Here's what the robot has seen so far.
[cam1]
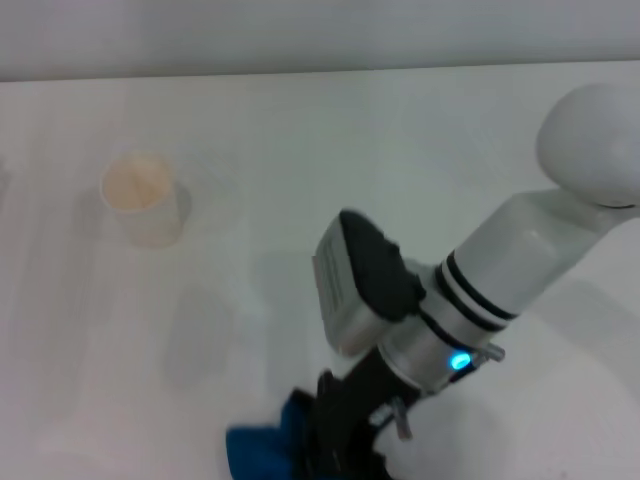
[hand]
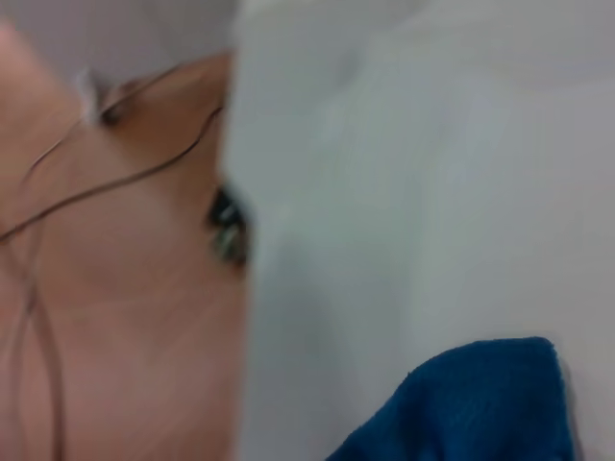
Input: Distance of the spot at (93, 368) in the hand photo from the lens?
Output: 1145 millimetres
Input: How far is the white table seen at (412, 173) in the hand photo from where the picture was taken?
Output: 281 millimetres
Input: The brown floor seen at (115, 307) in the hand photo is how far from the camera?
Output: 1217 millimetres
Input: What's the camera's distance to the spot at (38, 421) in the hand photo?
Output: 1116 millimetres
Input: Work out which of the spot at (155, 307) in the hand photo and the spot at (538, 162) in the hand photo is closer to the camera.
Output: the spot at (538, 162) in the hand photo
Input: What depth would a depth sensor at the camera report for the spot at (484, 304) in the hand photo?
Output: 238 millimetres
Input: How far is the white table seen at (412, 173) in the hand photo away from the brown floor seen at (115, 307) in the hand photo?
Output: 1059 millimetres
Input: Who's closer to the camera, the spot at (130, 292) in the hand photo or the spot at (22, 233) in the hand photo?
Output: the spot at (130, 292) in the hand photo
